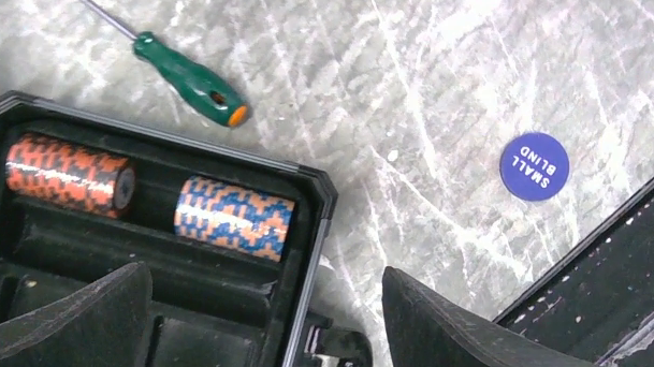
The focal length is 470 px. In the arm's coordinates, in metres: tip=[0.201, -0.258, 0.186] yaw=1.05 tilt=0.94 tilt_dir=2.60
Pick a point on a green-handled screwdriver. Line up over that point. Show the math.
Green-handled screwdriver: at (198, 84)
Spot straight below the gripper: (267, 261)
Gap right in the image ≈ -0.047 m
Gap up in the image ≈ 0.114 m
Image right, in the arm's axes = (cos(yaw), sin(yaw)) = (cos(1.05), sin(1.05)) = (0.498, 0.867)
Image up, in the arm's axes = (-sin(yaw), cos(yaw)) = (-0.867, 0.498)
Move = gap right * image right + gap up * image up = -0.047 * (0.498, 0.867) + 0.114 * (-0.867, 0.498) = (-0.122, 0.016) m
Target = tip + move = (0.201, -0.258) + (-0.122, 0.016) = (0.079, -0.242) m
Length of the move = sqrt((-0.122)^2 + 0.016^2) = 0.123 m
Lined up before the move (within 0.02 m)? 0.123 >= 0.02, so no
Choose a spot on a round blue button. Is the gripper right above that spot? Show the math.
Round blue button: at (536, 159)
Spot straight below the gripper: (267, 261)
Gap right in the image ≈ 0.186 m
Gap up in the image ≈ 0.072 m
Image right, in the arm's axes = (cos(yaw), sin(yaw)) = (cos(1.05), sin(1.05)) = (0.498, 0.867)
Image up, in the arm's axes = (-sin(yaw), cos(yaw)) = (-0.867, 0.498)
Move = gap right * image right + gap up * image up = 0.186 * (0.498, 0.867) + 0.072 * (-0.867, 0.498) = (0.030, 0.197) m
Target = tip + move = (0.201, -0.258) + (0.030, 0.197) = (0.231, -0.061) m
Length of the move = sqrt(0.030^2 + 0.197^2) = 0.199 m
Lined up (within 0.02 m)? 0.199 >= 0.02, so no
